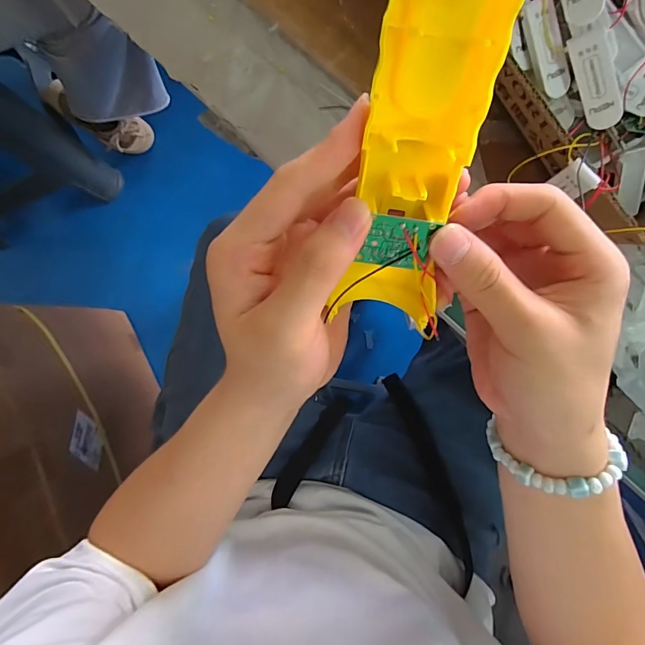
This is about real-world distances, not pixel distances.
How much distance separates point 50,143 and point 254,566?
1.024 m

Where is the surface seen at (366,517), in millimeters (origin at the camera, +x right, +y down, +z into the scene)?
(44, 178, 396)

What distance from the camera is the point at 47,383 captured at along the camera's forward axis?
0.651m

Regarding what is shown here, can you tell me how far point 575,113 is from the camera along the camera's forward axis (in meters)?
0.240

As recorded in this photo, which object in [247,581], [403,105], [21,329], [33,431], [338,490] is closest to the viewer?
[403,105]

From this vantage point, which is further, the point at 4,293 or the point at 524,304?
the point at 4,293

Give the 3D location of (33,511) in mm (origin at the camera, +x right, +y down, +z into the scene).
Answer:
(-334, 215, 523)

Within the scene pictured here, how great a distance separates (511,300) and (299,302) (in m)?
0.085

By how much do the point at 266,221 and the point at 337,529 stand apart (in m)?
0.319

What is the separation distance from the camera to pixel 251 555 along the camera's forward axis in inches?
14.20

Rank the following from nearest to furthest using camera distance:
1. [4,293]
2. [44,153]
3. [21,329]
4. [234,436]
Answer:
1. [234,436]
2. [21,329]
3. [44,153]
4. [4,293]

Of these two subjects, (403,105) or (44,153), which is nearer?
(403,105)

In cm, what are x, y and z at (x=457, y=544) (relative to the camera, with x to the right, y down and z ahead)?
(13.8, 21.8, 41.9)

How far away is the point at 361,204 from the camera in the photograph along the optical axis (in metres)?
0.151

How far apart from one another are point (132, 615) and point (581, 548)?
26.3 centimetres

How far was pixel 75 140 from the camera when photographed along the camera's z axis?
956 millimetres

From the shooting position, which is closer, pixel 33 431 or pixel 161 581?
pixel 161 581

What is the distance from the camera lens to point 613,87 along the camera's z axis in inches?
8.53

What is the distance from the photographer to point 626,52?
216 mm

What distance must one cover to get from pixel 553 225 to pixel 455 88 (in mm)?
70

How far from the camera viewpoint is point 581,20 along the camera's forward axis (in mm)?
203

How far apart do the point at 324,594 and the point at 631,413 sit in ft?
0.931

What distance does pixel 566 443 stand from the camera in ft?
0.604
